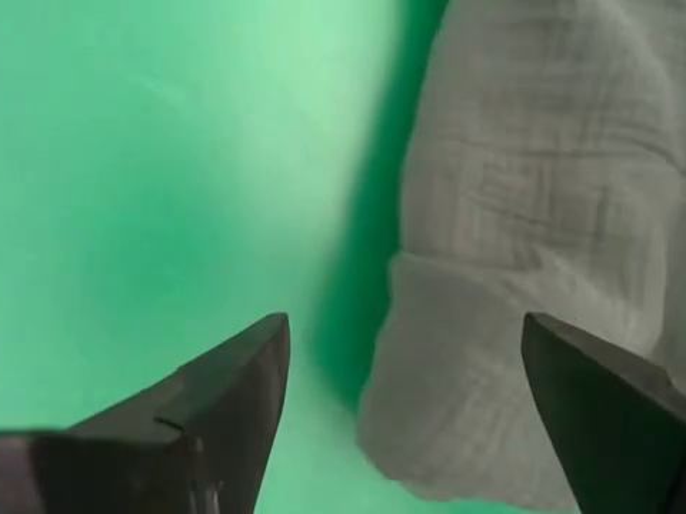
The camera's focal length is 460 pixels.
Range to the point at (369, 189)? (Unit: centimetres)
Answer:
Somewhere near 19.5 centimetres.
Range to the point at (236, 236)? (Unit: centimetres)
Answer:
Somewhere near 18.2 centimetres.
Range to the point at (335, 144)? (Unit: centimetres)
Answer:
Somewhere near 18.8 centimetres.
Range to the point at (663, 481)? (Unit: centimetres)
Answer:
Somewhere near 6.3 centimetres.
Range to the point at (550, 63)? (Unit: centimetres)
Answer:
Somewhere near 17.2 centimetres.
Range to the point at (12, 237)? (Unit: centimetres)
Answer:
Somewhere near 16.1 centimetres.
